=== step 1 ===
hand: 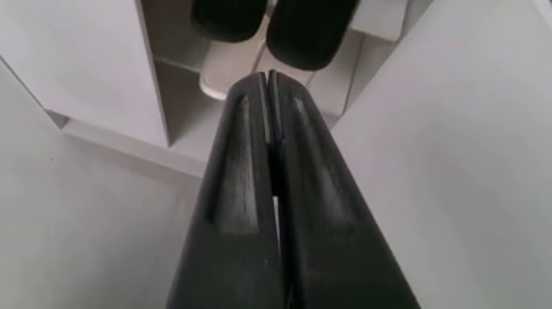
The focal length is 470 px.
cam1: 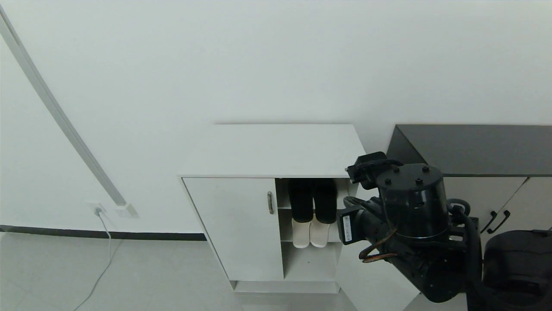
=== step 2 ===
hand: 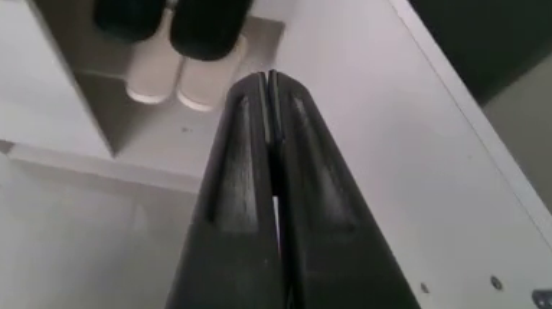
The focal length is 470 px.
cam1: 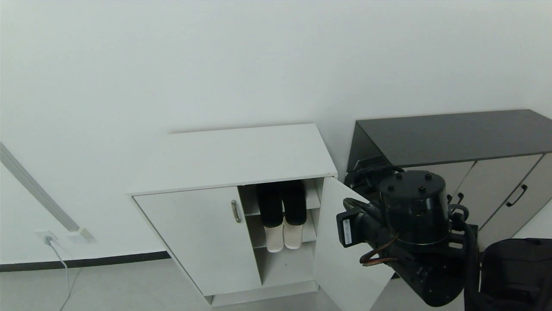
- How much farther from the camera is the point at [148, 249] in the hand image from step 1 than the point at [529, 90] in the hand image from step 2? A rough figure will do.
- 580 millimetres
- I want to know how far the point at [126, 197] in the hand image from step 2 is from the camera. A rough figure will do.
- about 1054 millimetres
